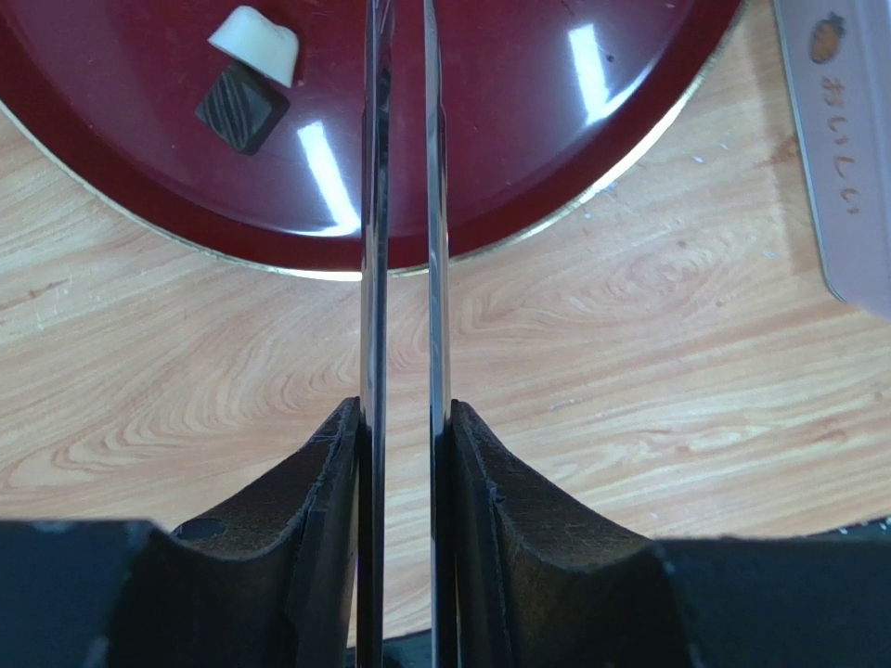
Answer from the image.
Query: The dark cube at column 241, row 109 is on the left or the right of the end effector? Return JSON.
Result: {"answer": "left"}
Query: Which way should the end effector shift to line up with the red plate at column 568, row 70, left or right? Return JSON.
Result: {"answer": "right"}
Query: How far is it, along the gripper's heading, from the fingertips to the red plate (centimeters)? Return JSON.
Result: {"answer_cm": 14.8}
Query: how far do I still have to push forward to be even with the dark cube at column 241, row 109
Give it in centimeters. Return JSON.
Result: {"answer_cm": 12.9}
